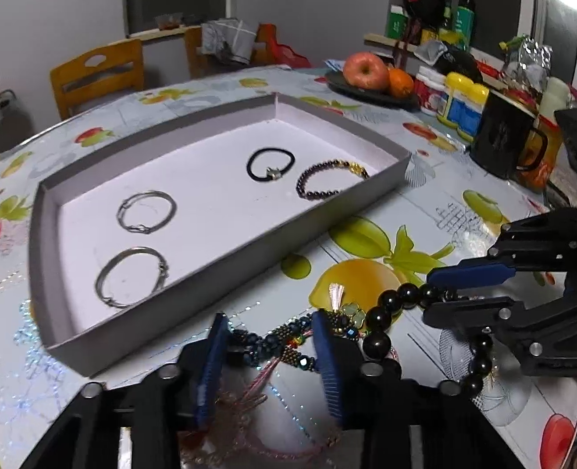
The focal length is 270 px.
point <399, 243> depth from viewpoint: 19.0 cm
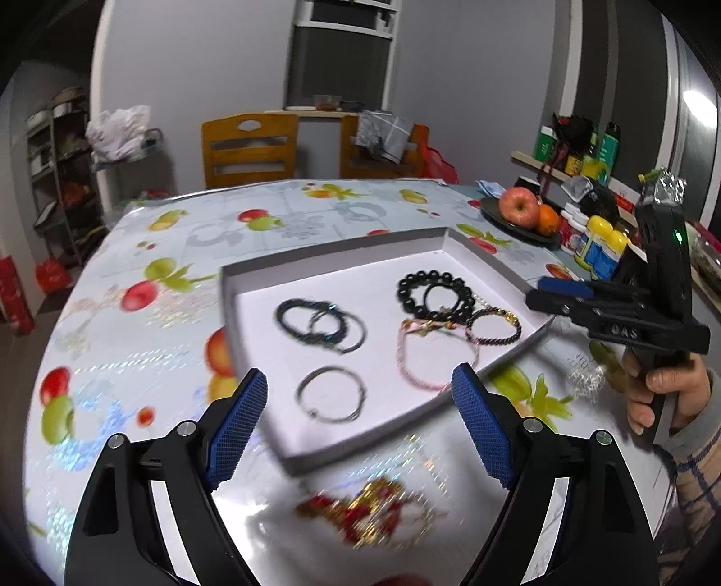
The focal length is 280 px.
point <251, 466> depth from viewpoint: 14.2 cm
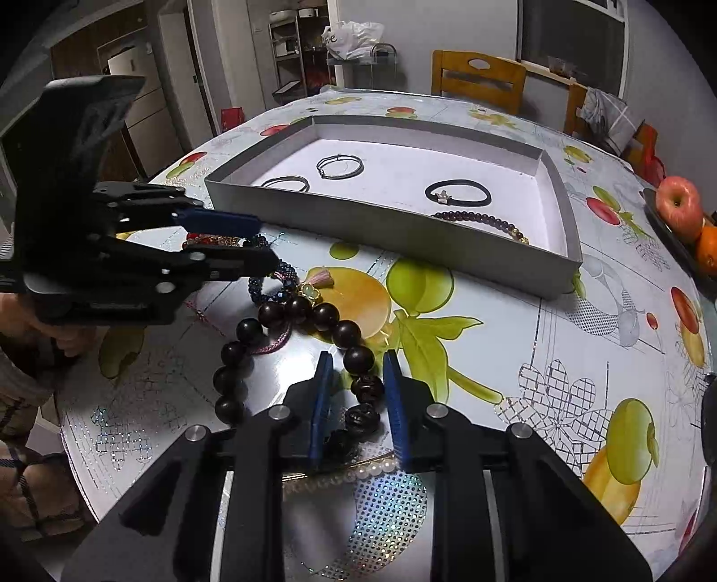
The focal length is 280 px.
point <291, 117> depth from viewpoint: 44.5 cm
